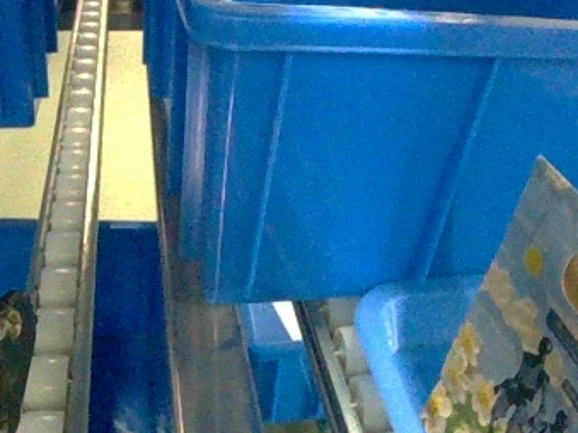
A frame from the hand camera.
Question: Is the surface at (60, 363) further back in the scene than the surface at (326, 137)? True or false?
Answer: true

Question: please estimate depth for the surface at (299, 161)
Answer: 12.6 inches

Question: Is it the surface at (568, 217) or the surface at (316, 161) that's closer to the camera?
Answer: the surface at (568, 217)

